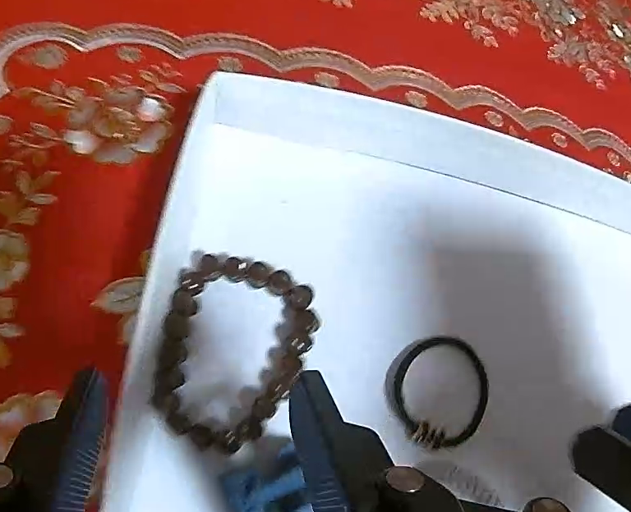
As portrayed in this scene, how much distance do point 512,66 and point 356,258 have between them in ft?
0.62

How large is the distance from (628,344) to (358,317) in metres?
0.16

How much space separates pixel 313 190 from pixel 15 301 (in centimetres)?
13.2

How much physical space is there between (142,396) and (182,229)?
0.209ft

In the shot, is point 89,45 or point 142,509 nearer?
point 142,509

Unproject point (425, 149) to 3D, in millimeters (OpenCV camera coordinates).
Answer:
(52, -48, 227)

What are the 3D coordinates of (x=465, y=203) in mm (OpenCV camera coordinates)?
(73, -25, 237)

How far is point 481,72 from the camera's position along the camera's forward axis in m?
0.28

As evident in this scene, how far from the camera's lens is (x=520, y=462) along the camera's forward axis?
195 mm

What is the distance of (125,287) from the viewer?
18.4cm

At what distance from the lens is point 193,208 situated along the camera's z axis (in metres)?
0.19

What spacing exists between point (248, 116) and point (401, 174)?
7.5 cm

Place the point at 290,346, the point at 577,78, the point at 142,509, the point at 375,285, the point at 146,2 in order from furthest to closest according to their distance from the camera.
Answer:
the point at 577,78 → the point at 146,2 → the point at 375,285 → the point at 290,346 → the point at 142,509

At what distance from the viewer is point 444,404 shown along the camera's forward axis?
19.4 centimetres

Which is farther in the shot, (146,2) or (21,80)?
(146,2)

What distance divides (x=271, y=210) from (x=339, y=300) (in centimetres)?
4.7

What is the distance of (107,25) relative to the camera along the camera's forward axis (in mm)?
233

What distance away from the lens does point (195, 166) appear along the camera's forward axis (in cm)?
18.9

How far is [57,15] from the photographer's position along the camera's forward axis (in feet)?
0.76

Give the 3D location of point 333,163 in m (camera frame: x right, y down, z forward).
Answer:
(0.009, -0.041, 0.227)

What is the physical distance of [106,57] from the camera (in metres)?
0.22

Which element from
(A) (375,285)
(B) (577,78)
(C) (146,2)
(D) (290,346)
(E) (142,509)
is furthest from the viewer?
(B) (577,78)
